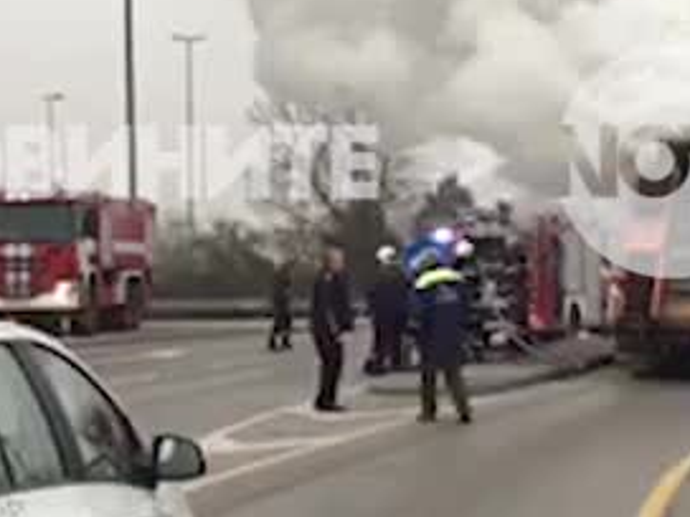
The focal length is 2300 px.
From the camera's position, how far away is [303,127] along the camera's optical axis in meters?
40.3

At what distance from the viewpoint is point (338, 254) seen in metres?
23.3

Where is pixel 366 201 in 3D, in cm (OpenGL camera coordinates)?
(36, 96, -3869)

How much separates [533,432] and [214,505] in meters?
6.82

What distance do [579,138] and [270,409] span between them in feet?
26.3

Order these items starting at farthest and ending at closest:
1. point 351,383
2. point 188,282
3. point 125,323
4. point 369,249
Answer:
point 188,282 → point 125,323 → point 369,249 → point 351,383

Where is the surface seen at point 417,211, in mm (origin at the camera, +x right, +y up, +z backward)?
(1149, 747, -36511)

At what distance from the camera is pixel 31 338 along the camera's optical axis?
21.8 feet

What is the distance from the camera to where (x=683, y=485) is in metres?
15.5

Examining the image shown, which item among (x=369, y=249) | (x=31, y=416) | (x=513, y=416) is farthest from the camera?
(x=369, y=249)

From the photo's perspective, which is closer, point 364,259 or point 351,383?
point 351,383

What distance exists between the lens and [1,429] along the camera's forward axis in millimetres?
5825

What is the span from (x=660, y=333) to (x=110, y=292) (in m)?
20.6

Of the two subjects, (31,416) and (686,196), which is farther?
(686,196)

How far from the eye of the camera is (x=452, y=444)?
19.3 meters

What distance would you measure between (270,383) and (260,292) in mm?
40805

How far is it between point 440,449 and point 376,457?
0.93 metres

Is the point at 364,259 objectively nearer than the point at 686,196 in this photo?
No

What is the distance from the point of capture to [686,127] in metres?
28.4

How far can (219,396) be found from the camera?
25.6 meters

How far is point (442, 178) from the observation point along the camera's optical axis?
110 feet

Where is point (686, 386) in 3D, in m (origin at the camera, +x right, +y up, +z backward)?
(4.27, -1.60, -28.86)

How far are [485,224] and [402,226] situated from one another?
167 inches
